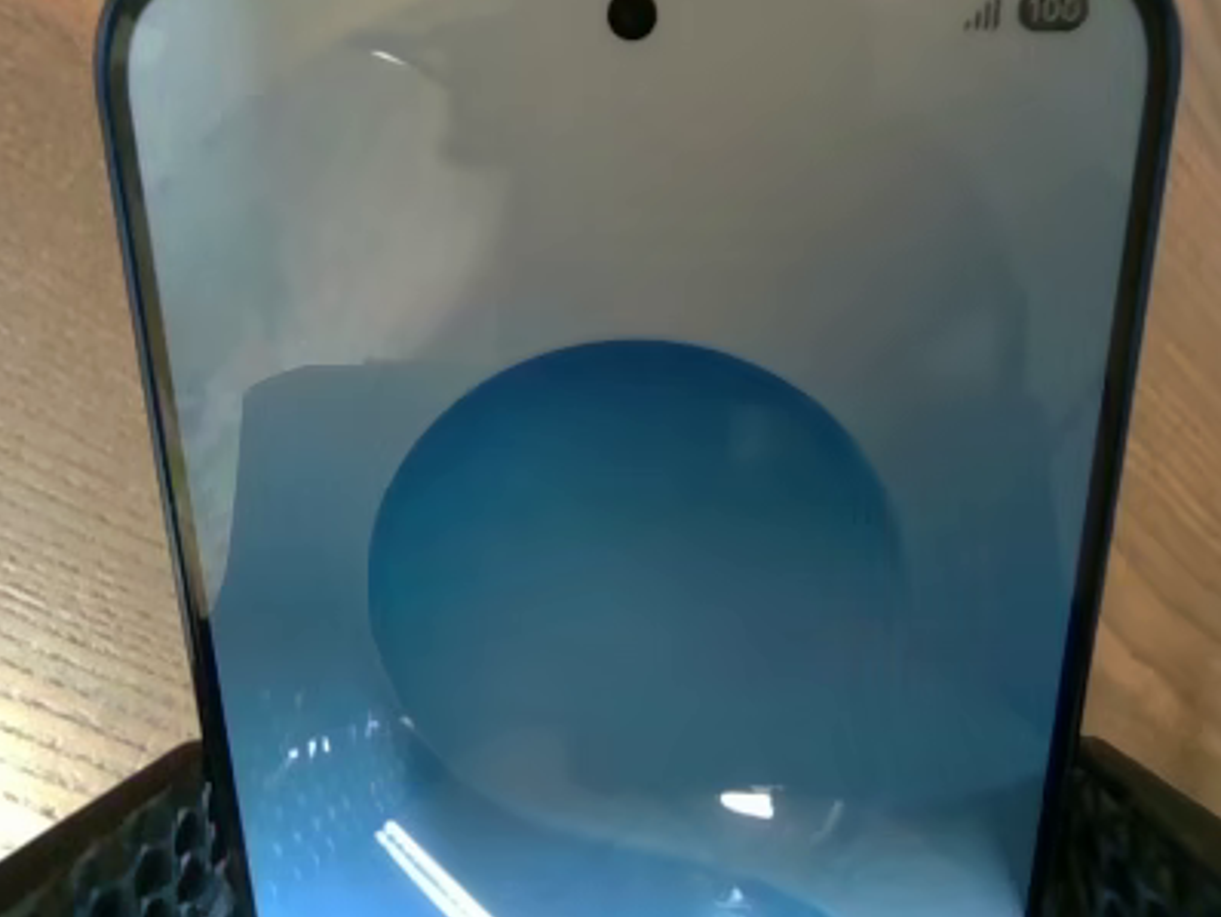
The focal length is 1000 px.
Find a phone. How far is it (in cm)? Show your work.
Position in the image: (636, 225)
Edge pixels: (160, 469), (1117, 463)
Size in the image = √((1117 − 160)² + (469 − 463)²) = 957 px
True size ≈ 7.9 cm
Distance = focal length × true size ÷ size in the image = 1000 × 7.9 ÷ 957 = 8.3 cm
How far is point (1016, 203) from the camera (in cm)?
7.4
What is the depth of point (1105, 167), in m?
0.073
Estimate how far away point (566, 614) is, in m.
0.085
